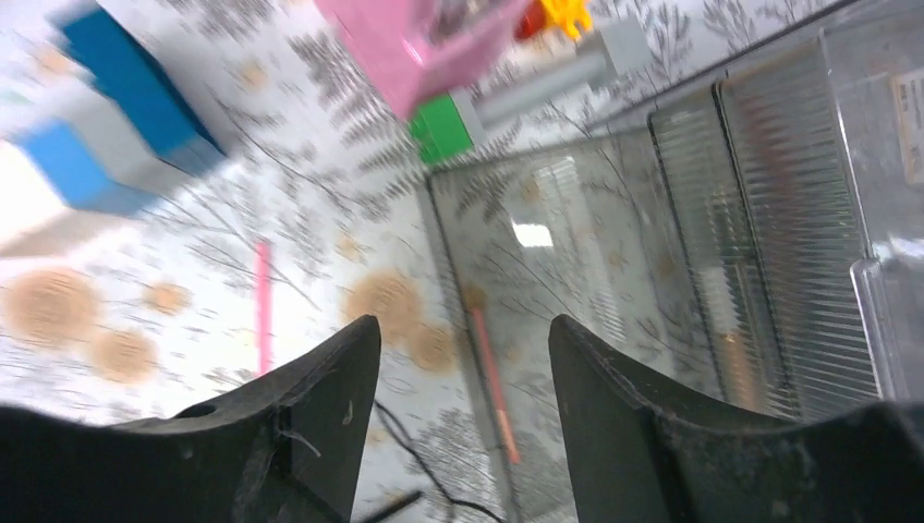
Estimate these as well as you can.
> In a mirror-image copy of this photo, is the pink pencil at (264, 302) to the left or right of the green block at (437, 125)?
right
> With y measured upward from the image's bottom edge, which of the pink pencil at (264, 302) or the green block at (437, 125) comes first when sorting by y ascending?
the pink pencil
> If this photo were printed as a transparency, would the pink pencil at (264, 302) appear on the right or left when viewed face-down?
right
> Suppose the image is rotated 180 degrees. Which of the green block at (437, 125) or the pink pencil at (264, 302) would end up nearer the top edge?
the pink pencil
